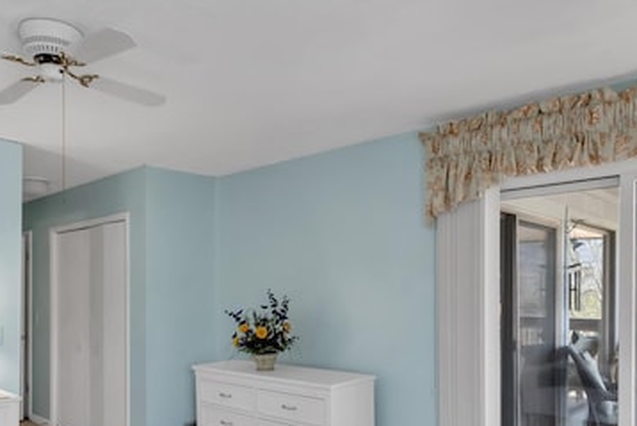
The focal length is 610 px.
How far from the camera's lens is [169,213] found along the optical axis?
4881 mm

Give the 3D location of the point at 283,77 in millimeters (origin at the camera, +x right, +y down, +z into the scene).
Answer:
(-164, -625, 2853)

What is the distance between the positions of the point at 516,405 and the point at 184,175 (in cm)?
303

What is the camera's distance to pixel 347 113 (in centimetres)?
345

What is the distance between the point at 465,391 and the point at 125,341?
2771mm

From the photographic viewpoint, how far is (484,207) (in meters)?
3.48

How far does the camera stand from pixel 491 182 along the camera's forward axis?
3366 millimetres

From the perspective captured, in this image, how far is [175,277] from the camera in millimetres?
4875

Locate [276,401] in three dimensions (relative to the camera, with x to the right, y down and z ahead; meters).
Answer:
(-0.27, 1.21, 3.90)

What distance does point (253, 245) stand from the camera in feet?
16.1

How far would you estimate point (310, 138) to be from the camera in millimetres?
4007

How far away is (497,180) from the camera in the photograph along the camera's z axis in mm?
3358

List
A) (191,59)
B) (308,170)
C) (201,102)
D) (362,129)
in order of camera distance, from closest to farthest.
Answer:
(191,59) → (201,102) → (362,129) → (308,170)

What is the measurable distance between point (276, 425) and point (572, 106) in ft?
8.34

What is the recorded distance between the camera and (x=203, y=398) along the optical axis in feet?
14.4

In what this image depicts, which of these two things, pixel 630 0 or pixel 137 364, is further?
pixel 137 364

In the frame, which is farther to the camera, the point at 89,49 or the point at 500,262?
the point at 500,262

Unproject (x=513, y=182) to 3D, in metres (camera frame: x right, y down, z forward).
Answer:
(1.07, -0.17, 3.45)

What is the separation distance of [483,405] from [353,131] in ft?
5.81

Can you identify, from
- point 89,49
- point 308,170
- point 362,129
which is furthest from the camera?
point 308,170

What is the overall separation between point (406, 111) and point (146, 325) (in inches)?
102

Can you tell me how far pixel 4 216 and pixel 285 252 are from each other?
77.0 inches

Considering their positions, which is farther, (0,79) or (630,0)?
(0,79)
